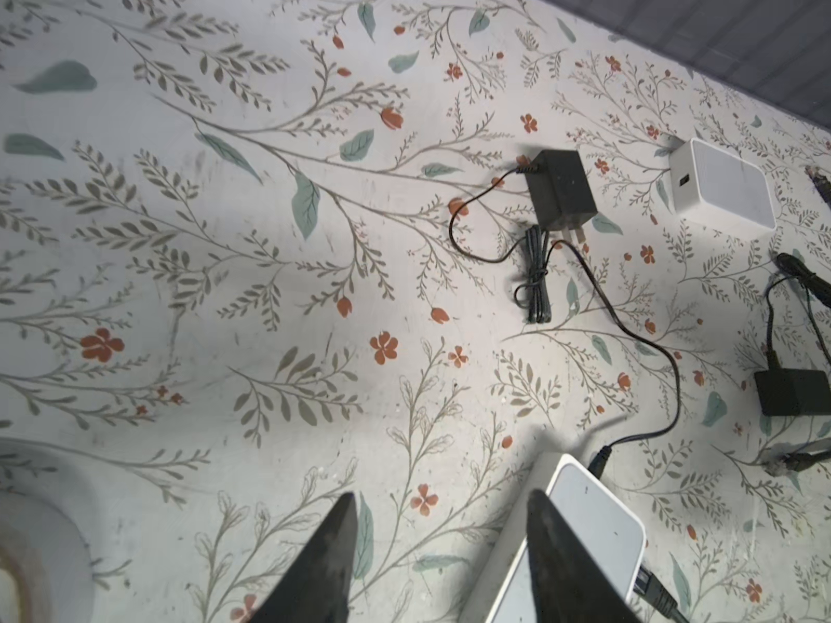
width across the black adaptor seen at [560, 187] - 1.6 in
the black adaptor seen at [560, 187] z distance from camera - 9.6 in
